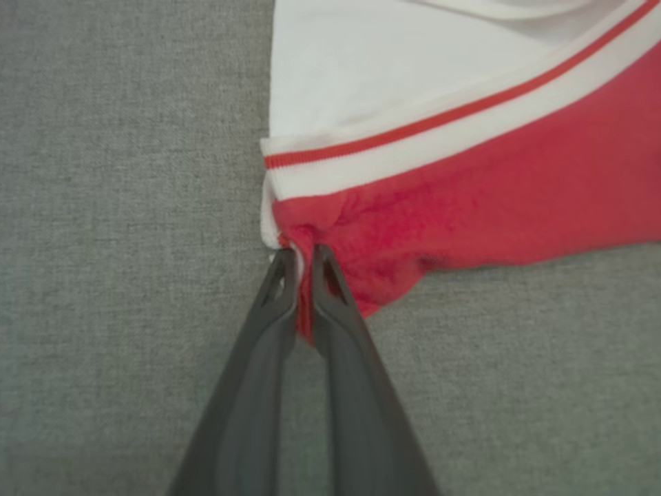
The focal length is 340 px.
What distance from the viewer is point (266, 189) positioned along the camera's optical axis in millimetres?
105

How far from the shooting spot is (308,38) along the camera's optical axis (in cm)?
11.8

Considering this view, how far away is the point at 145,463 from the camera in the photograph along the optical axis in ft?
0.293

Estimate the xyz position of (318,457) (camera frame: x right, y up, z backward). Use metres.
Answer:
(-0.003, -0.059, -0.096)

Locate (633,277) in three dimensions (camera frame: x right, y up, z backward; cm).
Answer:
(9.8, -1.0, -11.6)

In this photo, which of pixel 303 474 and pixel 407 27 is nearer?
pixel 303 474

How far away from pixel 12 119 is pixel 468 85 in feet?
0.524

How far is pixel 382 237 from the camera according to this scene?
0.347 feet

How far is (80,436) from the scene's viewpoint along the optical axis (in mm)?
88

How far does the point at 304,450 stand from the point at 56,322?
0.268ft

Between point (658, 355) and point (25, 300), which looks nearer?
point (25, 300)

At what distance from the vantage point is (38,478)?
8.5 centimetres

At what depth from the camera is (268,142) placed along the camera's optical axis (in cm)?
10.9

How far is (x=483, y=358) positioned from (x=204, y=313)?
0.084 m

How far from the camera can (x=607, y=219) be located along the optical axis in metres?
0.117

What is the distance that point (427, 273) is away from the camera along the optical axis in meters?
0.109

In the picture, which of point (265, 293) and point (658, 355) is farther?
point (658, 355)

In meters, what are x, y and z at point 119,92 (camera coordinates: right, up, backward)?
(-0.073, 0.054, -0.107)

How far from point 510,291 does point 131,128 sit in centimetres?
13.3

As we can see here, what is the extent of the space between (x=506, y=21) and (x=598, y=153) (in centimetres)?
5.7

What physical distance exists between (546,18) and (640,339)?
11.6cm
